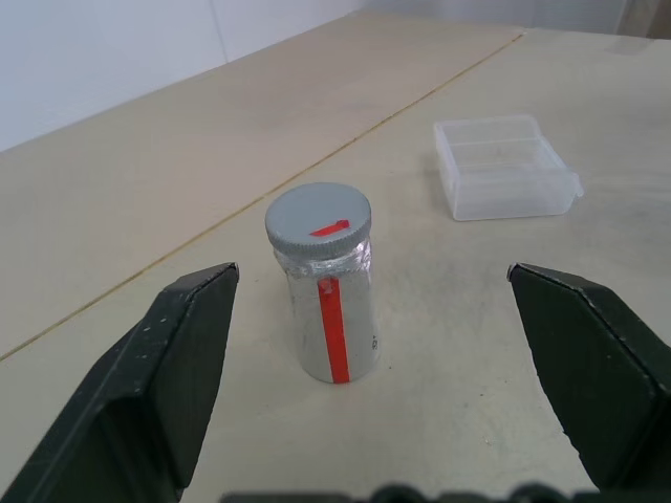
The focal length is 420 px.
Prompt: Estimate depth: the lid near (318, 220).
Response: 0.187m.

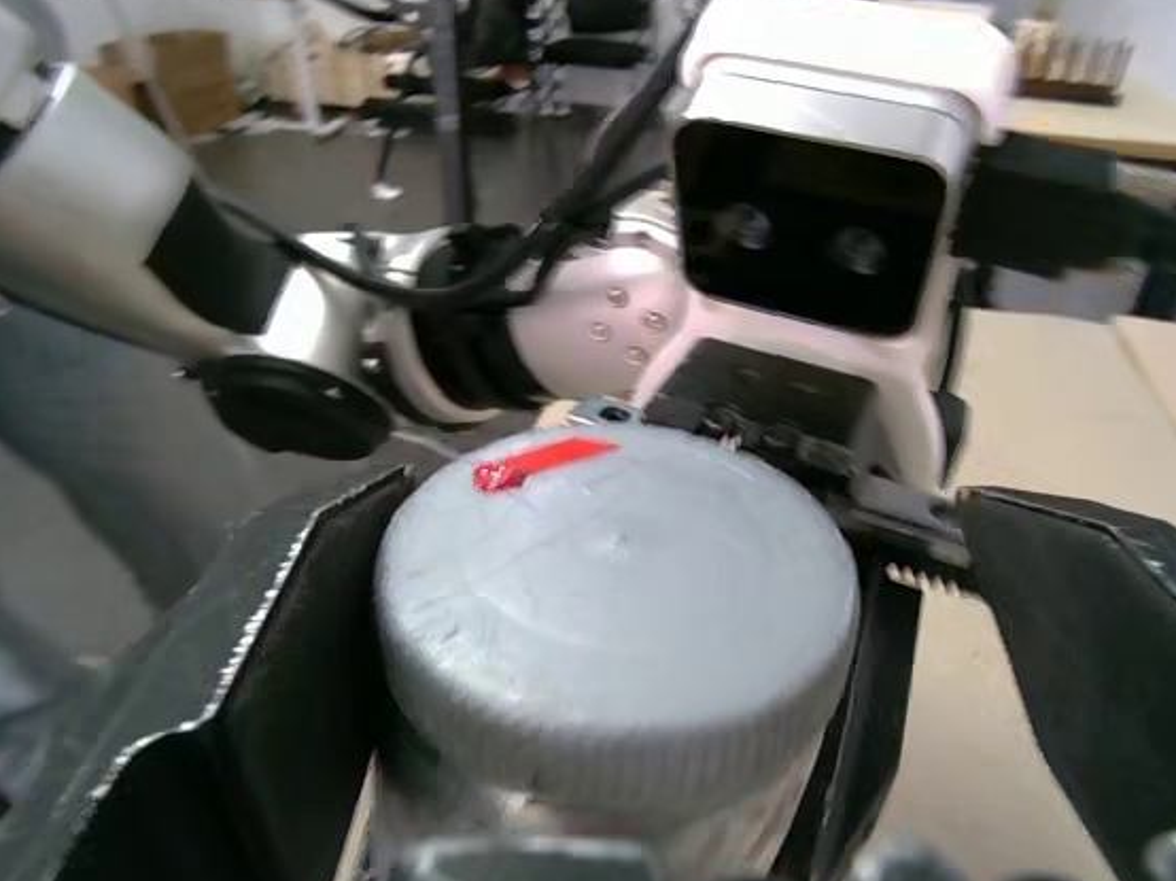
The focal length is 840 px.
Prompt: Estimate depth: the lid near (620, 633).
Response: 0.074m.

